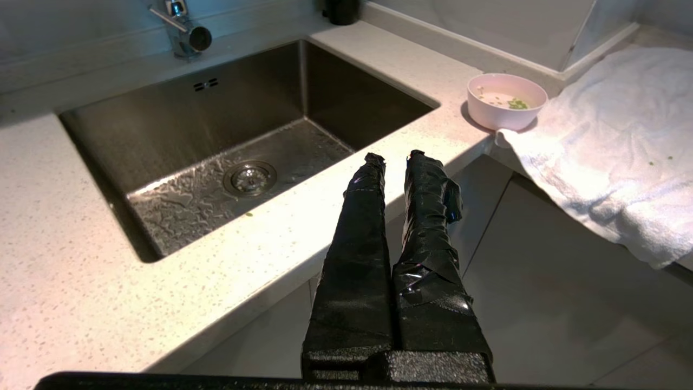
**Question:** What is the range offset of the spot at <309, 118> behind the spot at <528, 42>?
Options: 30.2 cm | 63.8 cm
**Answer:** 30.2 cm

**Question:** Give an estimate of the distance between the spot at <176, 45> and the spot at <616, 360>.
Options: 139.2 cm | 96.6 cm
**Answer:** 96.6 cm

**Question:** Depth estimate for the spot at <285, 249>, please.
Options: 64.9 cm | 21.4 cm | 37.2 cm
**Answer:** 37.2 cm

